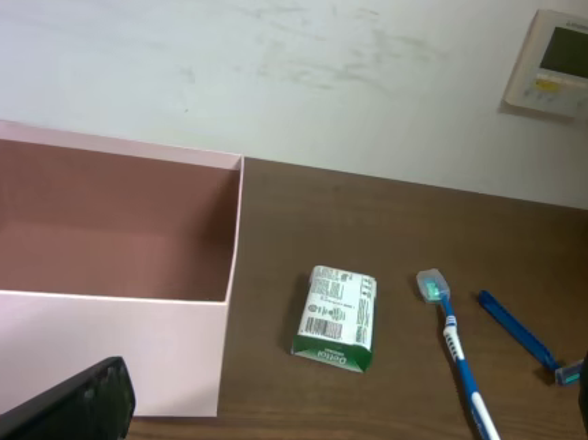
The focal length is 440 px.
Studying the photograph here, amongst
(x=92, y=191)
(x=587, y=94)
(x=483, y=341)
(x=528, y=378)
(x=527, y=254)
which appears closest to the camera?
(x=528, y=378)

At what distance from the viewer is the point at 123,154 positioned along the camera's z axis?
382 mm

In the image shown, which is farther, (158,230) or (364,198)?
(364,198)

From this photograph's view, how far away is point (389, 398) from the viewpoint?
30.4cm

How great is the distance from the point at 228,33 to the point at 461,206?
1.258 ft

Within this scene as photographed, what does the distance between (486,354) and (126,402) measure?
331mm

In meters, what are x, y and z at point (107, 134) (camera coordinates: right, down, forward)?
(-0.242, -0.113, 0.609)

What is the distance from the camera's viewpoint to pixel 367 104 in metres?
0.589

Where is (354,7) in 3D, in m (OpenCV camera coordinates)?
(0.073, -0.258, 0.528)

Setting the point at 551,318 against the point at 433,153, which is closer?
the point at 551,318

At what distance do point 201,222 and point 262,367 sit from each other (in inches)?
6.19

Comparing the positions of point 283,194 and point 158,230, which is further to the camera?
point 283,194

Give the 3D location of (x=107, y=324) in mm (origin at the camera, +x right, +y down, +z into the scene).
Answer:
(-90, 51, 227)

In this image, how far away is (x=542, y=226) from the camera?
0.595 meters

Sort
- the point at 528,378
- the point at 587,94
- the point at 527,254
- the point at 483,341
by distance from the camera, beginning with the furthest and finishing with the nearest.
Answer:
1. the point at 587,94
2. the point at 527,254
3. the point at 483,341
4. the point at 528,378

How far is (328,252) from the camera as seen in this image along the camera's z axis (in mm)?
450

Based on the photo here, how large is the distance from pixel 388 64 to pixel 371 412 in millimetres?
433

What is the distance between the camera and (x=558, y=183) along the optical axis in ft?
2.137

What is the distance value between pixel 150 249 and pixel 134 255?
15 mm

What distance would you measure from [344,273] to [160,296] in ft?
0.487

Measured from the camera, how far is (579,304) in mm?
439

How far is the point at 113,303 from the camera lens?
8.65 inches

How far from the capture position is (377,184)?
619mm
